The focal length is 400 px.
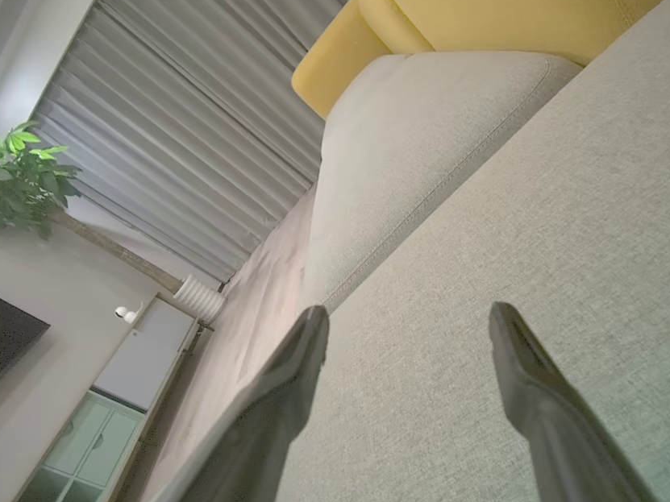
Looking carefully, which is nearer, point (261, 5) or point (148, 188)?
point (261, 5)

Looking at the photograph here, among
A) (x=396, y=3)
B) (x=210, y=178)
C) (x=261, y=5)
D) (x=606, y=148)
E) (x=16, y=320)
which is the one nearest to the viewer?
(x=606, y=148)

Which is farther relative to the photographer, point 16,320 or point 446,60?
point 16,320

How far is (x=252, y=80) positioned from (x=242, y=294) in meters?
1.752

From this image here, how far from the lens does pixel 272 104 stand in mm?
3570

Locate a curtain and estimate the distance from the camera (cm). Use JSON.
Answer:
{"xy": [193, 124], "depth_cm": 366.2}

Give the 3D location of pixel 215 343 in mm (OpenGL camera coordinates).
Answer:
(-804, -640, -2844)

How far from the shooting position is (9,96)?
3.576 meters

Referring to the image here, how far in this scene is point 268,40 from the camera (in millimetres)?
3381

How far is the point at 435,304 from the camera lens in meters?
0.264

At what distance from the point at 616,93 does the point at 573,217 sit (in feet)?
0.400

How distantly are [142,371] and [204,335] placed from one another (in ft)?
2.548

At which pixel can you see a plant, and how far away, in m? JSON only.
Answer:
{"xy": [14, 181], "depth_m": 2.938}

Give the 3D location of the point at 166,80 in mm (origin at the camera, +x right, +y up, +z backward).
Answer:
(-1322, 1351, -3535)

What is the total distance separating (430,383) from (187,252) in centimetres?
418.6

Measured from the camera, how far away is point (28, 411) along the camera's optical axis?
2.271m

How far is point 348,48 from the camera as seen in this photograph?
253.7 cm

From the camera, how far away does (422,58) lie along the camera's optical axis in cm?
113.2

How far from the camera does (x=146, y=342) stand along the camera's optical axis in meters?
2.704
